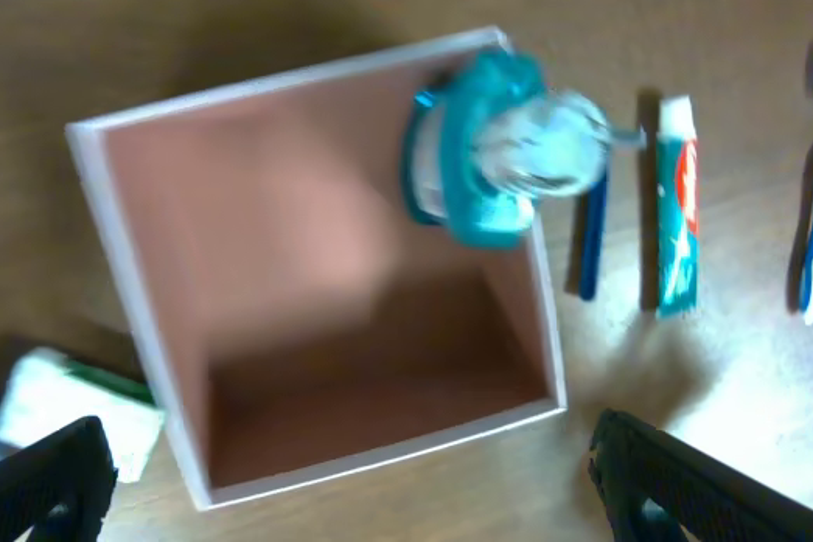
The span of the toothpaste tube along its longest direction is 14.4 cm.
